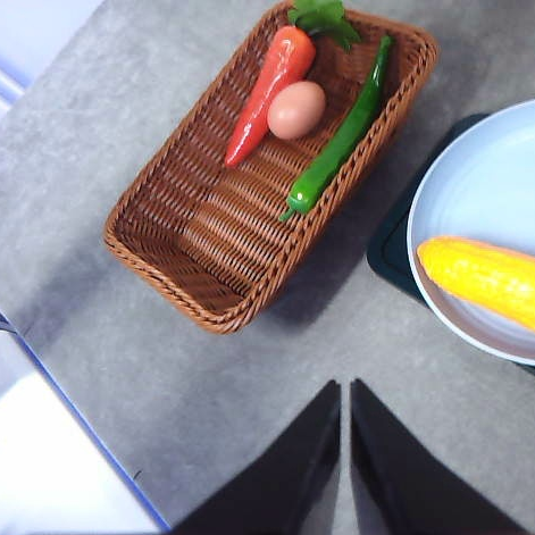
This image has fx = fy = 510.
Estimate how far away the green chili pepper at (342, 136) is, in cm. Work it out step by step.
Actual size ≈ 14.5 cm
Edge pixels: (297, 211), (385, 66)
Apparent size = sqrt((385 - 297)^2 + (211 - 66)^2) = 170 px
Distance from the camera = focal length * actual size / apparent size = 510 * 14.5 / 170 = 43.5 cm
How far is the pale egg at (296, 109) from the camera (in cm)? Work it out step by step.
Actual size ≈ 5.9 cm
Edge pixels: (273, 133), (319, 86)
Apparent size = sqrt((319 - 273)^2 + (133 - 86)^2) = 66 px
Distance from the camera = focal length * actual size / apparent size = 510 * 5.9 / 66 = 45.6 cm
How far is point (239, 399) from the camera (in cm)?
41.6
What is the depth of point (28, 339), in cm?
53.1
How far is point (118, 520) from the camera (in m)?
0.413
